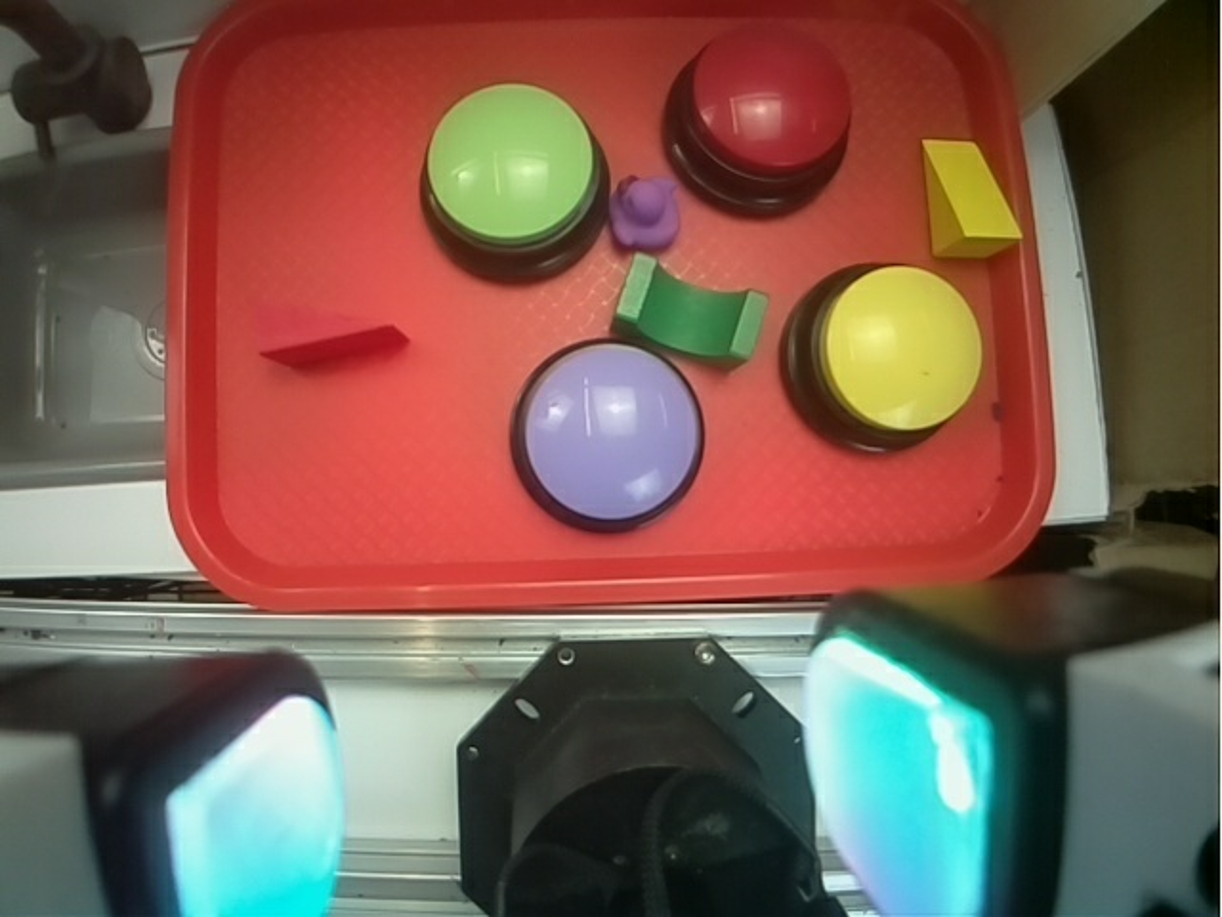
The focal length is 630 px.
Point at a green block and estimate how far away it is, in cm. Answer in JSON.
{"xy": [692, 316], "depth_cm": 28.4}
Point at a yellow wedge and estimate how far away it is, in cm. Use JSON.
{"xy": [965, 197], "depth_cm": 28.9}
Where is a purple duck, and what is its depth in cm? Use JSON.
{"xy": [648, 214], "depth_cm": 28.4}
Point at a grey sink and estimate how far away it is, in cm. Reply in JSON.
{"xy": [77, 325], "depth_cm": 30.6}
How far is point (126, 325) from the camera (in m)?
0.31
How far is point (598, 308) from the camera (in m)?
0.30
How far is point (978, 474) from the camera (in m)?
0.30
